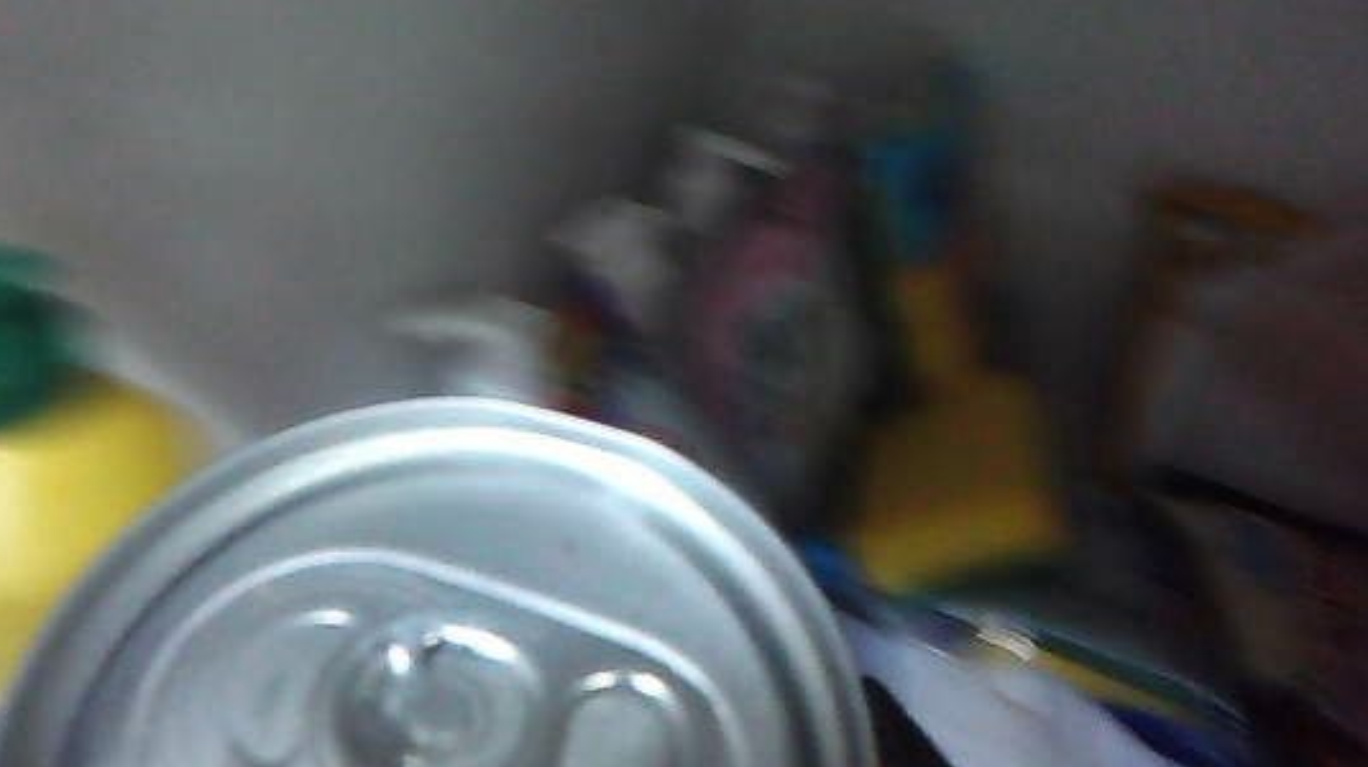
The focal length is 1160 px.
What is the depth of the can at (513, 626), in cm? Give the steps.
Real size ~ 5.8 cm
Endpoints: (49, 626), (834, 626)
Apparent size = 834 - 49 = 785 px
Distance = focal length * real size / apparent size = 1160 * 5.8 / 785 = 8.6 cm
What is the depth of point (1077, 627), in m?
0.37
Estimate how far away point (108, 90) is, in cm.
25.0
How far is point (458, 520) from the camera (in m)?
0.09
